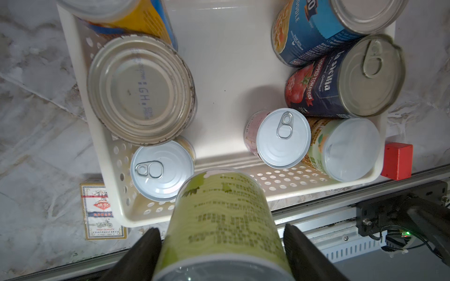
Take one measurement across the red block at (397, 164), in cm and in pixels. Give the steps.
Physical size ≈ 6.3 cm
Endpoints: (395, 180), (400, 143)
Size in pixels = √((400 - 395)² + (180 - 143)²) = 37 px
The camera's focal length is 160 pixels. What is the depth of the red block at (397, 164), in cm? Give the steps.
Distance from the camera = focal length × physical size / size in pixels = 160 × 6.3 / 37 = 27.2 cm
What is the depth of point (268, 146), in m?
0.205
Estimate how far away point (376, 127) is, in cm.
19.8
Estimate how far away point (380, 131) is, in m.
0.197
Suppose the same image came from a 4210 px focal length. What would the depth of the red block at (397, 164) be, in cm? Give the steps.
Distance from the camera = focal length × physical size / size in pixels = 4210 × 6.3 / 37 = 716.8 cm
